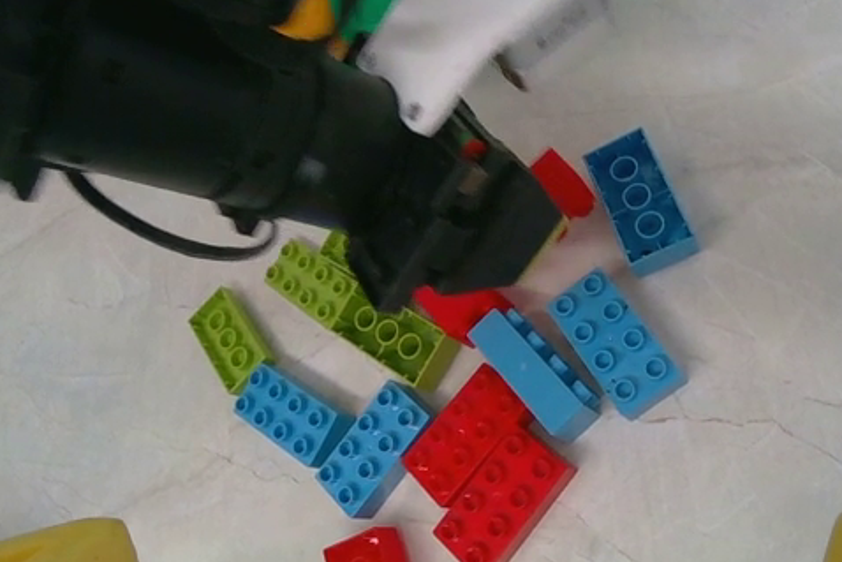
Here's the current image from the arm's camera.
Relative to the blue brick located at (363, 471), the blue lego located at (559, 400) is on the right in the image.
As seen in the photo, from the gripper the red lego located at (446, 455) is off to the left.
